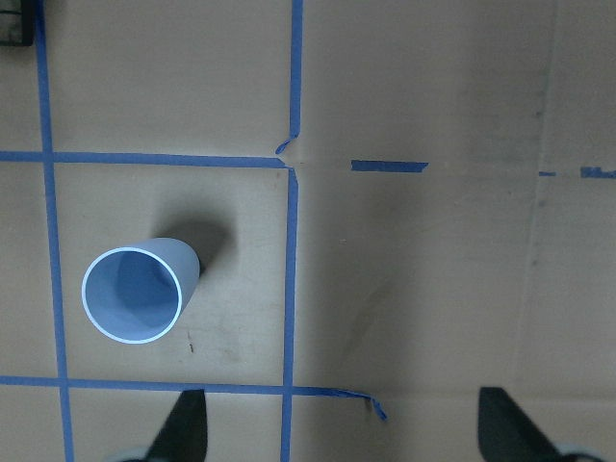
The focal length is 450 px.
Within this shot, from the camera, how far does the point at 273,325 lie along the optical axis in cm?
46.4

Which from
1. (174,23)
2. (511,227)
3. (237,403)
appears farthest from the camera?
(237,403)

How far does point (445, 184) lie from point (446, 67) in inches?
4.28

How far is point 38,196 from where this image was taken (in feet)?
1.453

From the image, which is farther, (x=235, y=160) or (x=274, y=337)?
(x=274, y=337)

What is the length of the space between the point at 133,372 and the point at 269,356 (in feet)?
0.483

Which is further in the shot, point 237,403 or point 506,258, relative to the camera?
point 237,403

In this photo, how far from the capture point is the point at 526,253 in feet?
1.462

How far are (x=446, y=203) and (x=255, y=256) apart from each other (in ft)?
0.646

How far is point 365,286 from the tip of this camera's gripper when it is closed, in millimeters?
297

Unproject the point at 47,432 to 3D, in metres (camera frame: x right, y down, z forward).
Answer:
(-0.293, 0.224, 0.490)

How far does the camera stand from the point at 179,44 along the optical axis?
41.5cm

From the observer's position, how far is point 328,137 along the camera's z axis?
16.87 inches

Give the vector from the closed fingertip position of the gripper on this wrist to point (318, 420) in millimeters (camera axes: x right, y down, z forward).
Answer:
(-5, 147, 322)

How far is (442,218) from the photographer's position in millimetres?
441

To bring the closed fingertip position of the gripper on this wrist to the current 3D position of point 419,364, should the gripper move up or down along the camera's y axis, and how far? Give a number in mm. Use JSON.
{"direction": "down", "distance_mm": 83}

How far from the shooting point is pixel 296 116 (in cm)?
42.6

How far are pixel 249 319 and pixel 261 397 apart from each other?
0.089m

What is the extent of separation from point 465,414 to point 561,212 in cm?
23.4

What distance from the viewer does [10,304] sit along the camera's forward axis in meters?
0.464

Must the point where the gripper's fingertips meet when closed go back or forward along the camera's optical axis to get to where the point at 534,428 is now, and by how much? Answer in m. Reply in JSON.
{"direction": "back", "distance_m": 0.043}

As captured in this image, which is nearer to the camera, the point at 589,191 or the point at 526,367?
the point at 589,191

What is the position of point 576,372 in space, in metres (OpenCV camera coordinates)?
(0.278, 0.149, 0.468)

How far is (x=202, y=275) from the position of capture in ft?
1.497

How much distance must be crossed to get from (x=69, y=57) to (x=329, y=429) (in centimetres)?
45.9

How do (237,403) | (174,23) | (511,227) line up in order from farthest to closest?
(237,403) → (511,227) → (174,23)

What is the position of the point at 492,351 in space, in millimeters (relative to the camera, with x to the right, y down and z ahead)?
(188, 127, 465)
